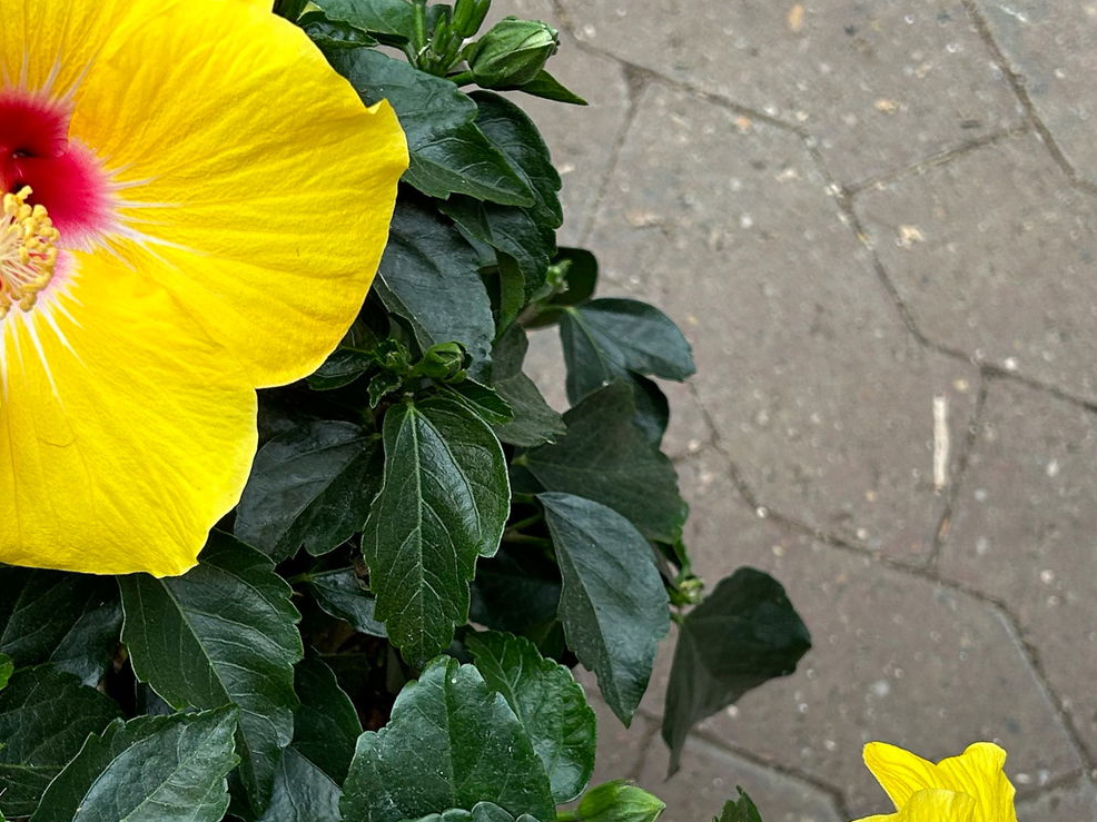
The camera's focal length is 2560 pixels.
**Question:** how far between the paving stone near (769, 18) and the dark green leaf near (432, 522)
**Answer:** 22.0 inches

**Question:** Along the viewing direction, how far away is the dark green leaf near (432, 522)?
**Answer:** 21.7 inches

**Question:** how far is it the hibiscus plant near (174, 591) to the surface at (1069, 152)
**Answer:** 24.0 inches

